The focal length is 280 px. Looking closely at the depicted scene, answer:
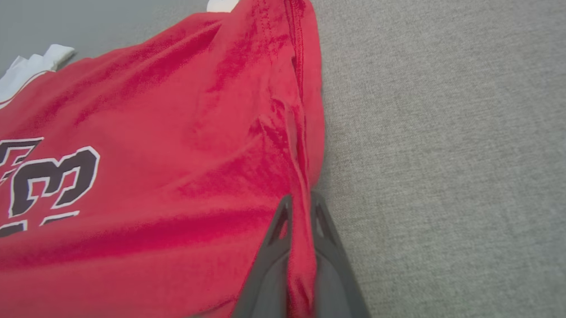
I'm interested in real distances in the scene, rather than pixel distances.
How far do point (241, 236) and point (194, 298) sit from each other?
3.2 cm

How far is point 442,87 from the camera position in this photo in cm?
14.0

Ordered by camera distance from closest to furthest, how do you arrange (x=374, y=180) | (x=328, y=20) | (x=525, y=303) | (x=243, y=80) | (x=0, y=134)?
(x=525, y=303) → (x=374, y=180) → (x=243, y=80) → (x=328, y=20) → (x=0, y=134)

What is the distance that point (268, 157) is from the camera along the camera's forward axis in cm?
13.2

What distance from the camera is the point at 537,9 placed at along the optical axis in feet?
0.498

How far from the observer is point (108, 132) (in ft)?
0.610

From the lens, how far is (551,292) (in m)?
0.084

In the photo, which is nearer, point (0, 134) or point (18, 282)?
point (18, 282)

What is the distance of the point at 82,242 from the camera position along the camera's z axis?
5.47 inches

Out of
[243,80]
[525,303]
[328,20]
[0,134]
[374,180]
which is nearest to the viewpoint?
[525,303]

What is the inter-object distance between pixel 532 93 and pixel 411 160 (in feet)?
0.218

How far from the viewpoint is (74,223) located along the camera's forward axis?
14.2 cm

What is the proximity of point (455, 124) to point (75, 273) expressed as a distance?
196mm

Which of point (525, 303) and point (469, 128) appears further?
point (469, 128)

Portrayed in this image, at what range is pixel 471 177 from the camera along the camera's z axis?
113mm

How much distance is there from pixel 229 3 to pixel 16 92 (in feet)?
0.722

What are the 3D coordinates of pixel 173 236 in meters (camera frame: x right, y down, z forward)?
(-0.051, 0.037, 0.131)

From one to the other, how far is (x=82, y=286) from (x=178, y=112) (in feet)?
0.354

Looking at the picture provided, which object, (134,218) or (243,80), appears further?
(243,80)

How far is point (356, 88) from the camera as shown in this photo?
15.4 cm

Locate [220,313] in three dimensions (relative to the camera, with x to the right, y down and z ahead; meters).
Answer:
(-0.026, 0.064, 0.113)

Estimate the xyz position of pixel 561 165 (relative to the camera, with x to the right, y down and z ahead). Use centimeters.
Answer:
(11.3, 0.2, 10.4)

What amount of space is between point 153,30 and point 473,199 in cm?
28.5
